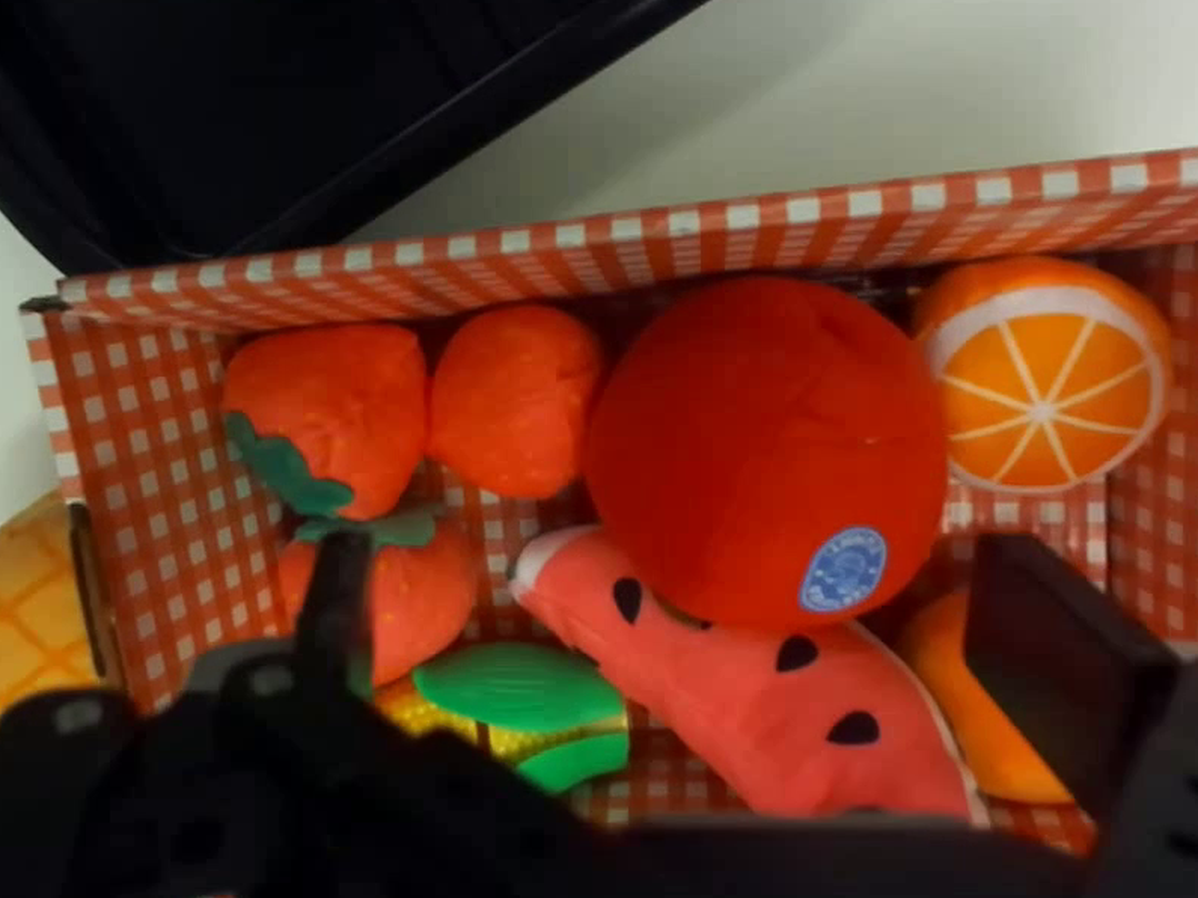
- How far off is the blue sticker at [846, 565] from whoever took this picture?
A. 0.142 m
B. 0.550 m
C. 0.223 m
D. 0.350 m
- C
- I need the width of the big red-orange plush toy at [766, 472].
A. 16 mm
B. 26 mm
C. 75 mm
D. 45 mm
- C
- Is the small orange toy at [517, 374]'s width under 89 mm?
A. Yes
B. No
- A
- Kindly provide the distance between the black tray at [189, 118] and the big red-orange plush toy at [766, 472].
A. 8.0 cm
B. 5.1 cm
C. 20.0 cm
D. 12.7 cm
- C
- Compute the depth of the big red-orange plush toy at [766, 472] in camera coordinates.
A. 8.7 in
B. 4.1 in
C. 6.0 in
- A
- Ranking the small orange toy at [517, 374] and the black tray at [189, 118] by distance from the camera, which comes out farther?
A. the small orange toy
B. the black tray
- B
